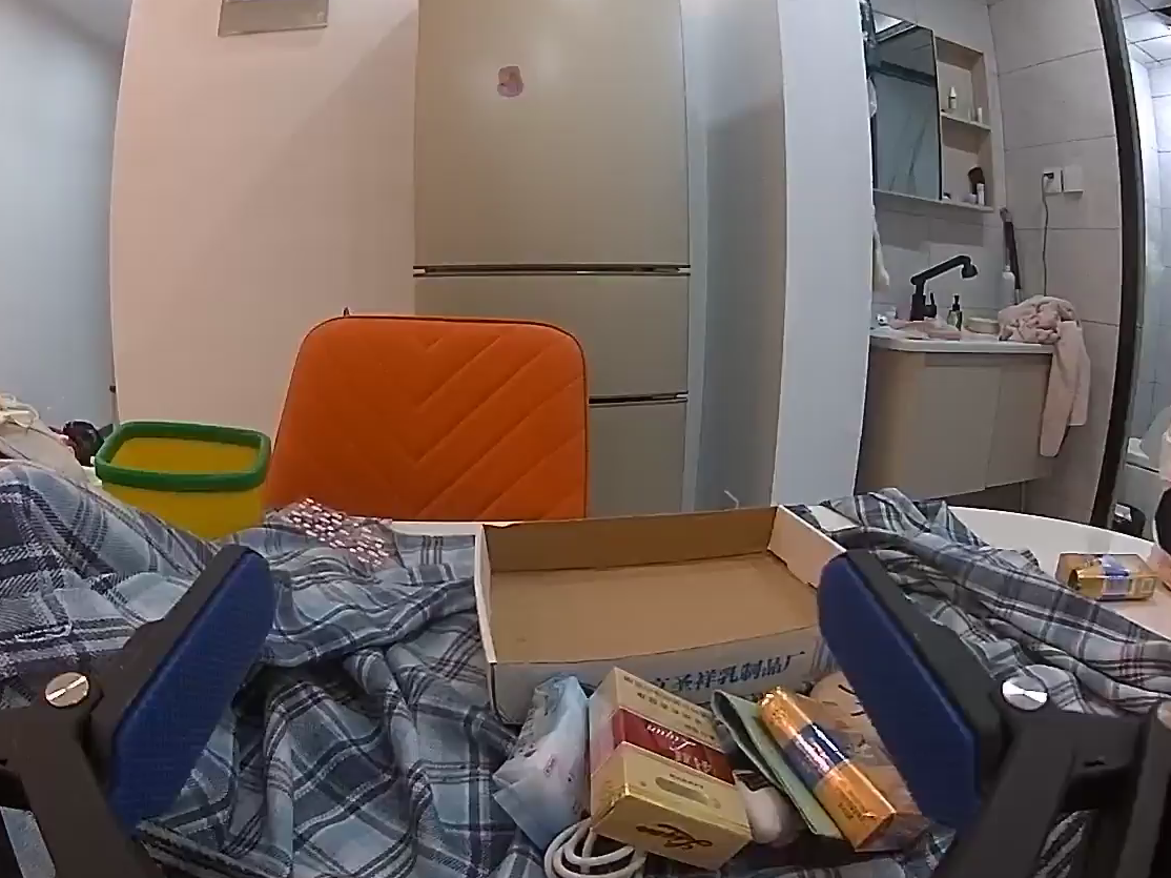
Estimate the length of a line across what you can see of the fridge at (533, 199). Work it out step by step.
True size ≈ 50.4 cm
Endpoints: (415, 199), (686, 199)
Size in pixels = 686 - 415 = 271 px
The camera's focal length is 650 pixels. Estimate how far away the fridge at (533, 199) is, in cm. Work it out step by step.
Distance = focal length × true size / size in pixels = 650 × 50.4 / 271 = 120.9 cm
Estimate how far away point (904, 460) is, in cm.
139.2
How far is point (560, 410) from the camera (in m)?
0.621
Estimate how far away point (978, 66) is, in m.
1.702
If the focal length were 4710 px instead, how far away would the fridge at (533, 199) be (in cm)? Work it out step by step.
Distance = focal length × true size / size in pixels = 4710 × 50.4 / 271 = 876.0 cm
